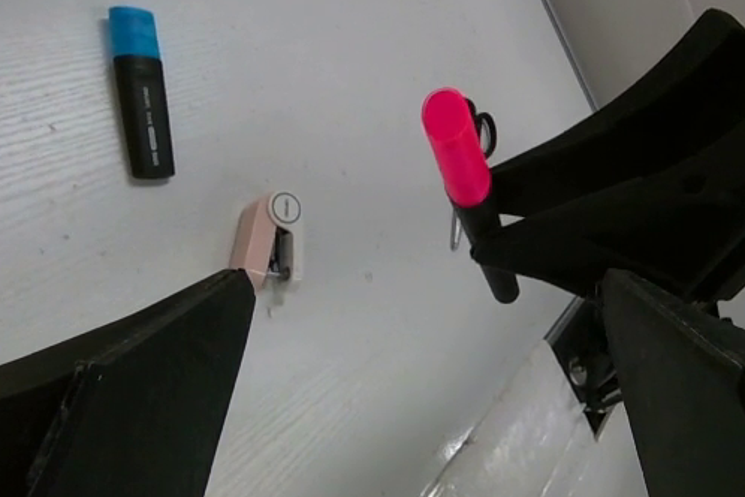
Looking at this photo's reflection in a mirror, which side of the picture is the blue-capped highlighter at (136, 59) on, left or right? Right
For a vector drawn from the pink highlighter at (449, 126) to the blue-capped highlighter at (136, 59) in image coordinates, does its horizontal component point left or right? Left
